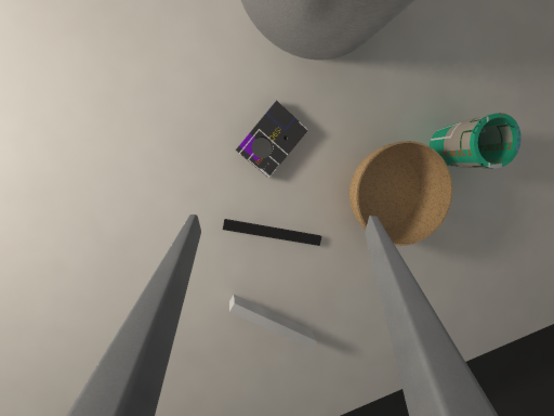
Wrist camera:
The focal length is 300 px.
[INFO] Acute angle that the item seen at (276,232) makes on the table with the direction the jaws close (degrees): 12 deg
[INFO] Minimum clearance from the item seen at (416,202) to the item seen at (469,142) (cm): 1.4cm
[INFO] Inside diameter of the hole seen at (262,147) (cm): 2.2cm
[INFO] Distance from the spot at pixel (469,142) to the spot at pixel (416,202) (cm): 8.5cm
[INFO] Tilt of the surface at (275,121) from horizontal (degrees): 0 deg
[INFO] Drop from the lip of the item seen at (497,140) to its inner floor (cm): 6.2cm
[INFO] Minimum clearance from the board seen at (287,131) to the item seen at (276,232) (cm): 5.2cm
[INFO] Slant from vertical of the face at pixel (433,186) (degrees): 17 deg
